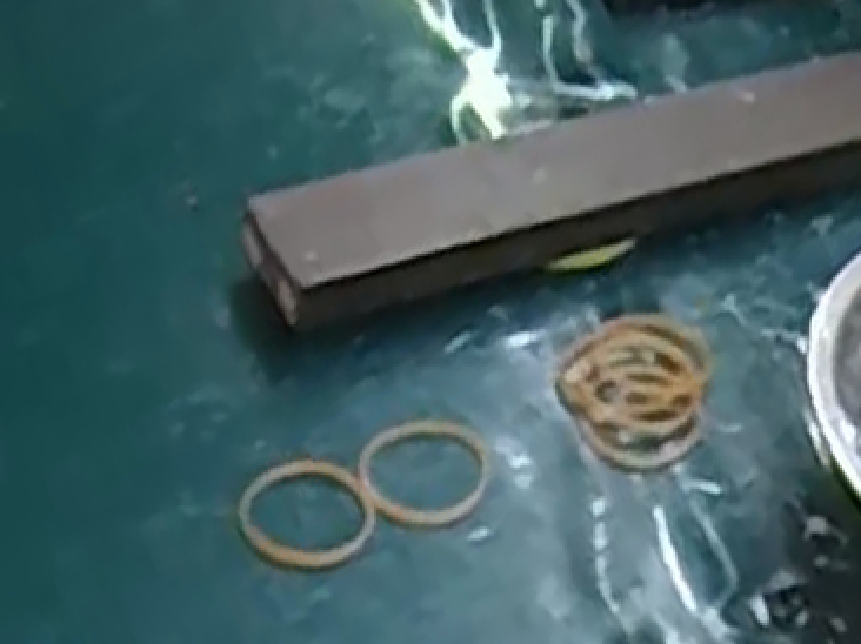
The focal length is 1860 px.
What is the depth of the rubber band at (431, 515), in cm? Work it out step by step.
Edges: (357, 473), (489, 473)
True span ≈ 3.0 cm
Span in the image = 489 − 357 = 132 px
Depth = focal length × true span / span in the image = 1860 × 3.0 / 132 = 42.3 cm
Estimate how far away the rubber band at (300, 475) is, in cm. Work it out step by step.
Edges: (235, 514), (376, 514)
True span ≈ 3.1 cm
Span in the image = 376 − 235 = 141 px
Depth = focal length × true span / span in the image = 1860 × 3.1 / 141 = 40.9 cm
